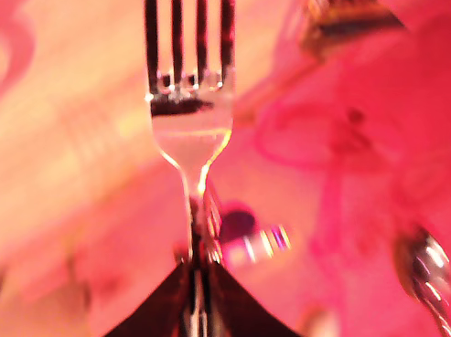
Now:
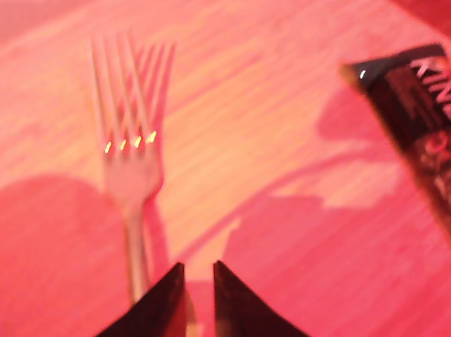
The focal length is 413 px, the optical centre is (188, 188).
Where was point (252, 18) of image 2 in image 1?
out of view
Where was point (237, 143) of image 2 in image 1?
out of view
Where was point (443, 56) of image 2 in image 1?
out of view
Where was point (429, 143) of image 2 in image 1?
out of view
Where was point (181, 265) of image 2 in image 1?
on the gripper
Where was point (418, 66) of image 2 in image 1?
out of view
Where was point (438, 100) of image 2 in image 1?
out of view
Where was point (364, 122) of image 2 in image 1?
out of view
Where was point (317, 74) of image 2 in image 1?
out of view
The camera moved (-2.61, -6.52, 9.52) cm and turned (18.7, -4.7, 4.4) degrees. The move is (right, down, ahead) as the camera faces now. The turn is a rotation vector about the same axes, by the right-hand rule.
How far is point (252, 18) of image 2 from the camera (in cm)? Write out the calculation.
In image 1: out of view, so can't triangulate
Estimated depth ~ 22.9 cm
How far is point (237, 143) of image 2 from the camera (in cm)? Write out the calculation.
In image 1: out of view, so can't triangulate
Estimated depth ~ 18.9 cm
